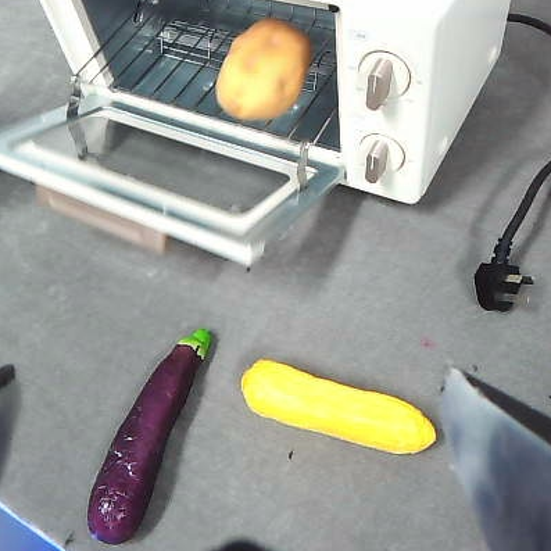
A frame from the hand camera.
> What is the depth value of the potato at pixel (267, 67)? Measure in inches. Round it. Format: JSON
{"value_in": 19}
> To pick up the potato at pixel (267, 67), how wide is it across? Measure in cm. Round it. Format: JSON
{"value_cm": 6}
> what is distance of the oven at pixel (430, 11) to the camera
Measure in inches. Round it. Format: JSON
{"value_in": 15}
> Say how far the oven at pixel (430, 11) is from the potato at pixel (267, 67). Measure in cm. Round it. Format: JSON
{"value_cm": 13}
